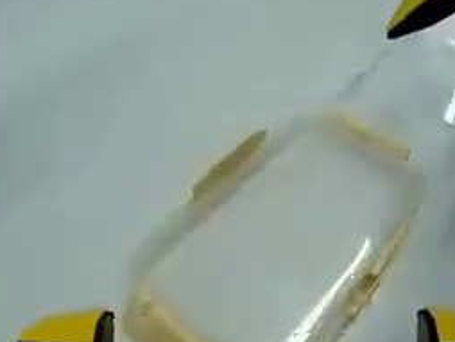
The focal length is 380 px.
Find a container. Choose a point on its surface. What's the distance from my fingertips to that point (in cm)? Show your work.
Where the fingertips would meet: pixel (276, 282), depth ≈ 12.4 cm
Container: pixel (251, 280), depth ≈ 18.6 cm
Ahead = object depth - fingertip depth = 18.6 - 12.4 = 6.2 cm
Right of the fingertips ≈ -1.4 cm
Down from the fingertips ≈ 2.4 cm
Total distance = √(ahead² + right² + down²) = √(6.2² + (-1.4)² + 2.4²) = 6.8 cm
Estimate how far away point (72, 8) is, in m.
0.418
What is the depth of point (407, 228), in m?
0.215
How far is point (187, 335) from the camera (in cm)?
15.9
